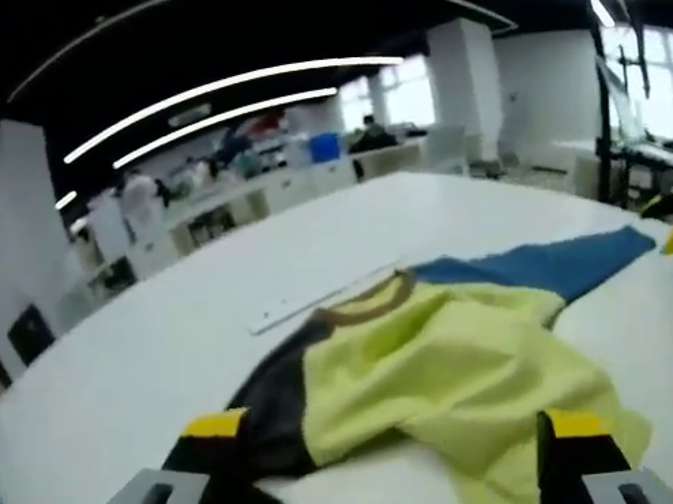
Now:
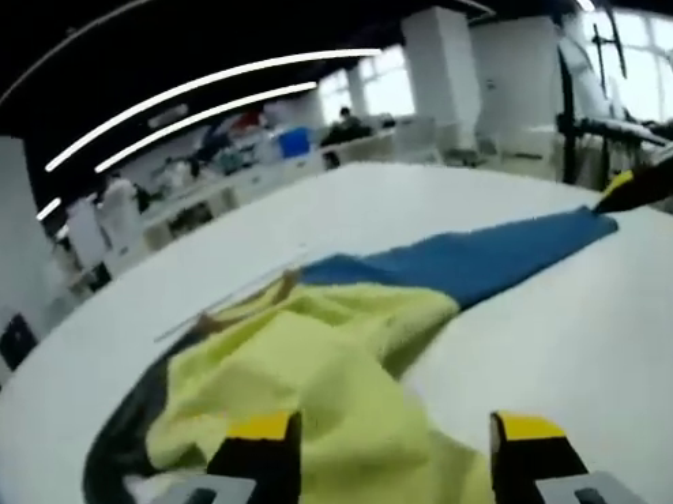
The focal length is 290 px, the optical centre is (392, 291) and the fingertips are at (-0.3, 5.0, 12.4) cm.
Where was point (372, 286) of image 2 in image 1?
[493, 285]
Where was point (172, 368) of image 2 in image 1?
[309, 360]
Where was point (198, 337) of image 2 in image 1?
[321, 330]
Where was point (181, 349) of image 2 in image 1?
[304, 342]
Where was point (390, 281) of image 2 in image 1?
[502, 281]
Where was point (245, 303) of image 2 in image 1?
[365, 297]
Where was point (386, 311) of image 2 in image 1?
[523, 305]
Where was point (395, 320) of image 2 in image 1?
[538, 312]
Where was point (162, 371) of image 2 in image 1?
[295, 363]
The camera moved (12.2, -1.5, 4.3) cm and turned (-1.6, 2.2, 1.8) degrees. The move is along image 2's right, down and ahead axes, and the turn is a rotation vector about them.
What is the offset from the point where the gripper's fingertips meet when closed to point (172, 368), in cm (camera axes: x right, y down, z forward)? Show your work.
In image 1: (309, 360)
Lens distortion: too large to triangulate
Depth by eye ≈ 20.7 cm
Right of the camera ≈ -20.7 cm
Down from the camera ≈ 7.2 cm
From the fingertips = (right, down, depth) − fingertips = (-20.7, 7.2, 20.7) − (-0.3, 5.0, 12.4) = (-20.4, 2.2, 8.3) cm
Between the fingers? no
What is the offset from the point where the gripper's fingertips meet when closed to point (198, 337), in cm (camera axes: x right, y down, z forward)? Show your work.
In image 1: (321, 330)
Lens distortion: too large to triangulate
Depth by eye ≈ 25.5 cm
Right of the camera ≈ -20.7 cm
Down from the camera ≈ 4.8 cm
From the fingertips = (right, down, depth) − fingertips = (-20.7, 4.8, 25.5) − (-0.3, 5.0, 12.4) = (-20.4, -0.2, 13.1) cm
Between the fingers? no
